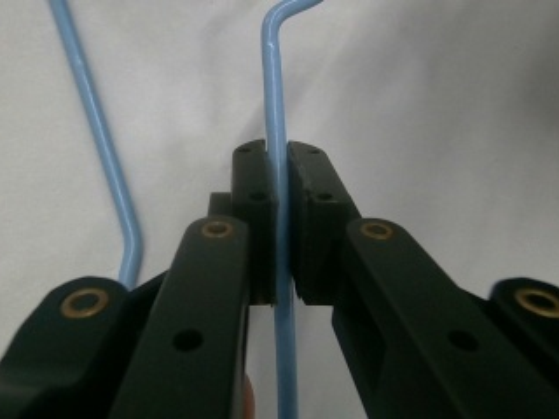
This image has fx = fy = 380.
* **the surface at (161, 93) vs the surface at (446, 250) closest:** surface at (161, 93)
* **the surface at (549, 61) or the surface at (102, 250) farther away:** surface at (549, 61)
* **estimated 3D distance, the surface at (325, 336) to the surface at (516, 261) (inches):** 3
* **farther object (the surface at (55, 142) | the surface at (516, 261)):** surface at (516, 261)
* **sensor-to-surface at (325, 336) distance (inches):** 5
